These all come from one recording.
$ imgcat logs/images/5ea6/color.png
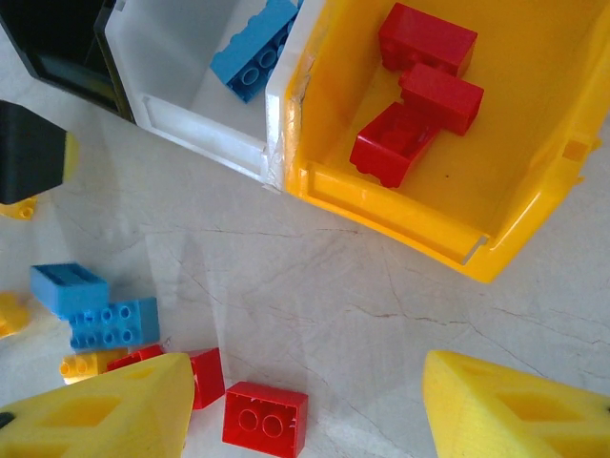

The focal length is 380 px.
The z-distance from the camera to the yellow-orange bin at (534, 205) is 14.1 centimetres.
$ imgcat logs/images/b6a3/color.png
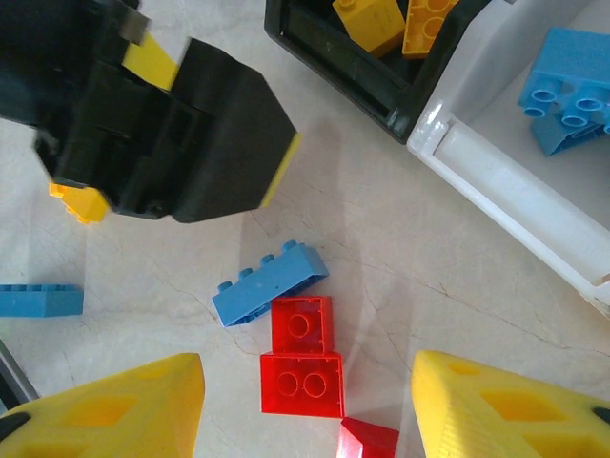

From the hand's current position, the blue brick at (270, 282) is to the left.
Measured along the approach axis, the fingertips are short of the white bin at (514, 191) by 9.0 centimetres.
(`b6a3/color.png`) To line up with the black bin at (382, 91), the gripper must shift right.
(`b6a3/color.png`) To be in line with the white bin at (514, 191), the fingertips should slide 9.4 centimetres to the right.
